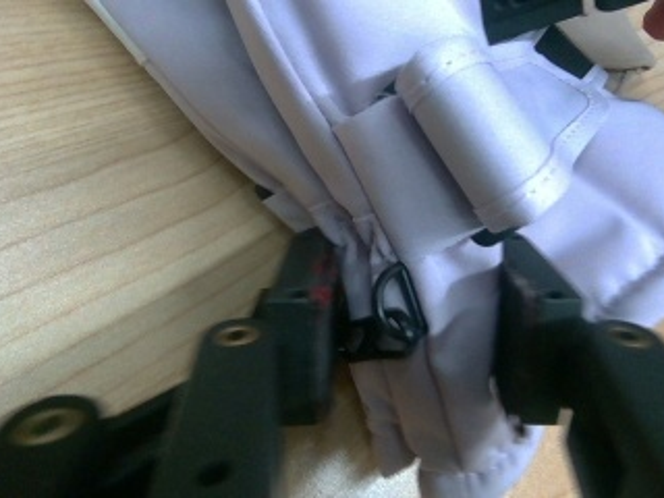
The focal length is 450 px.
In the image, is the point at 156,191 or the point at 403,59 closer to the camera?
the point at 403,59

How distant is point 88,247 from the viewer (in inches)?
3.92

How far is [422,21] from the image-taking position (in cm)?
8.4

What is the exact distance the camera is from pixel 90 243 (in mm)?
100

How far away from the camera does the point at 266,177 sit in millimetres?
105

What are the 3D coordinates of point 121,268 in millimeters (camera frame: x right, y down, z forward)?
(-45, 4, 101)

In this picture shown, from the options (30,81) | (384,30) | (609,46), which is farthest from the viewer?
(609,46)

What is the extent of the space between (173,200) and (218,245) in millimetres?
15

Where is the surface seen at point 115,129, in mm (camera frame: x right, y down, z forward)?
(-51, -28, 110)

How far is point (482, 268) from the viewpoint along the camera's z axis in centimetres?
8.8

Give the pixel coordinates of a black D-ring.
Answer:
(395,306)

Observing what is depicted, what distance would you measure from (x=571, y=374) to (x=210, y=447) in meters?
0.056

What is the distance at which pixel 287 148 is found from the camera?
89mm

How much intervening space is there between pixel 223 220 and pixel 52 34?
60 millimetres

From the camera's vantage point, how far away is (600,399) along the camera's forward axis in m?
0.060

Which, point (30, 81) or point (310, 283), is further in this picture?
point (30, 81)

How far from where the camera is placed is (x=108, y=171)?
106 mm

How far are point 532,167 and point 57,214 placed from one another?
95 millimetres
